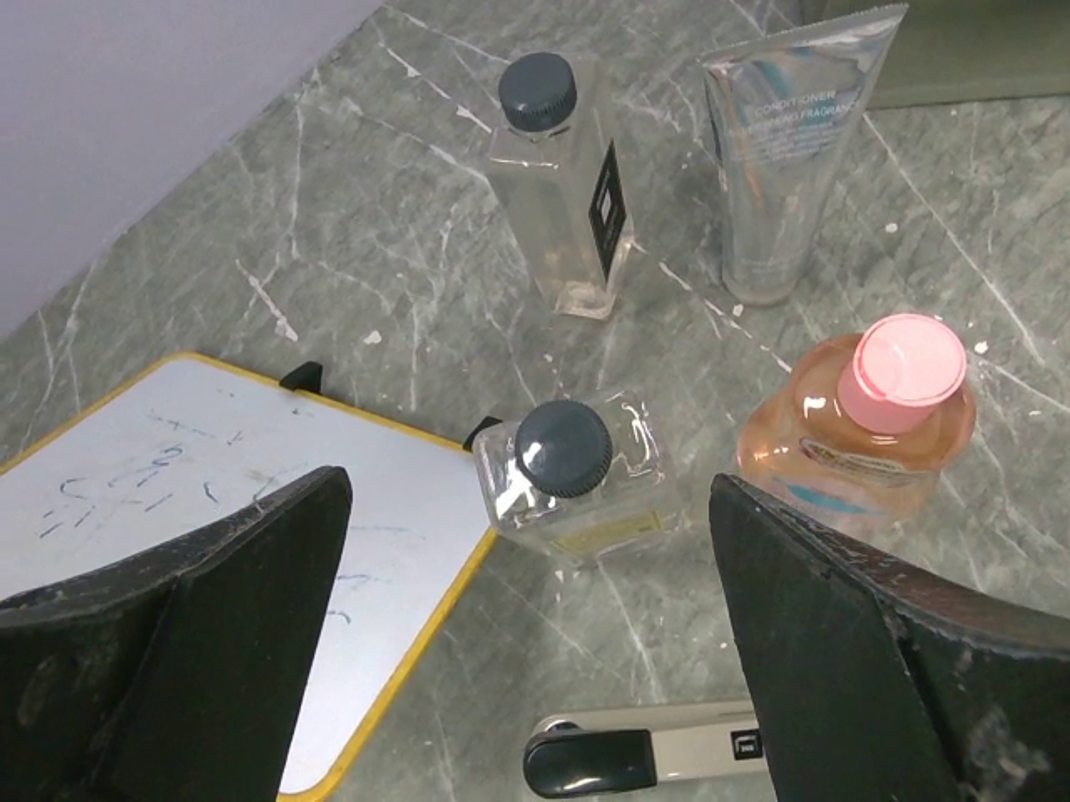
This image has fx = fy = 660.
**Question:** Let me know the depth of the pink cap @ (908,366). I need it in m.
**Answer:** From where the picture was taken, the pink cap @ (908,366) is about 0.197m away.

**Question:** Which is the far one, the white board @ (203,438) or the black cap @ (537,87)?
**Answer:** Looking at the white board @ (203,438) and the black cap @ (537,87), the one further back is the white board.

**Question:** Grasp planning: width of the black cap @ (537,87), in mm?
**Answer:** The black cap @ (537,87) measures 35mm across.

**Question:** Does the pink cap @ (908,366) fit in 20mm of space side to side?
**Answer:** no

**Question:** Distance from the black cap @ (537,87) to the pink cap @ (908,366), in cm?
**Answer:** The actual distance between the pink cap @ (908,366) and the black cap @ (537,87) is close to 20.0cm.

